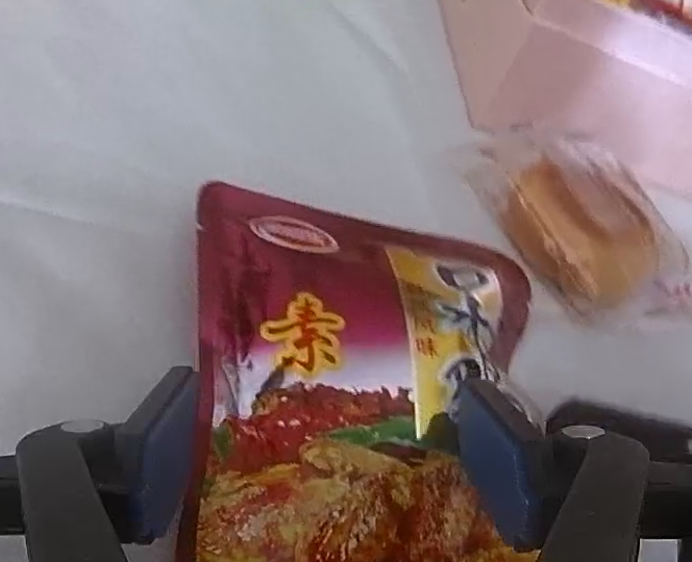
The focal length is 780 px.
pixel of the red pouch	[316, 342]
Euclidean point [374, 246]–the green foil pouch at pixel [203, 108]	Green foil pouch not found.
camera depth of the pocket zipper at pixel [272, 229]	Pocket zipper not visible.
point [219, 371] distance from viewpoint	156 mm.
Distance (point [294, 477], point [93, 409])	48 mm.
